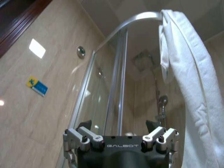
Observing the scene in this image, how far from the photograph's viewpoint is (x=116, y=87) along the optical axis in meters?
0.717

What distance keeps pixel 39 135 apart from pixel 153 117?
1.188m

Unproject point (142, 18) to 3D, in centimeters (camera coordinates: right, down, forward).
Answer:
(24.5, -42.9, 96.4)

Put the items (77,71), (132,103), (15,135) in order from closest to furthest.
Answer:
(15,135) < (77,71) < (132,103)

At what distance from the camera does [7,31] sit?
0.720 meters

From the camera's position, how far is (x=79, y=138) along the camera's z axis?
129 millimetres

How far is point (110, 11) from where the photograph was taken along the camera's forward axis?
1339 millimetres

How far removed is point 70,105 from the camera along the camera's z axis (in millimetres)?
915

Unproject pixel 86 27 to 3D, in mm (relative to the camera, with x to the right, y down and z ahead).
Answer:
(-316, -503, 1322)

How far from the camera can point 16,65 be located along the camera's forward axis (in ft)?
2.346

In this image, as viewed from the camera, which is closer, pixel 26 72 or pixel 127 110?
pixel 26 72

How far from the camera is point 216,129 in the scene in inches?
15.82

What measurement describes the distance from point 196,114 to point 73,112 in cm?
80.0

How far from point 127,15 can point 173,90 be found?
883 millimetres

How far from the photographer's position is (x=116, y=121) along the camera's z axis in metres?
0.608

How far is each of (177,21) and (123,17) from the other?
2.324 ft

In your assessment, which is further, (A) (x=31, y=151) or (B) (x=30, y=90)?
(B) (x=30, y=90)

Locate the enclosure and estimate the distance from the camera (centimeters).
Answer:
(122, 84), 71.8 centimeters
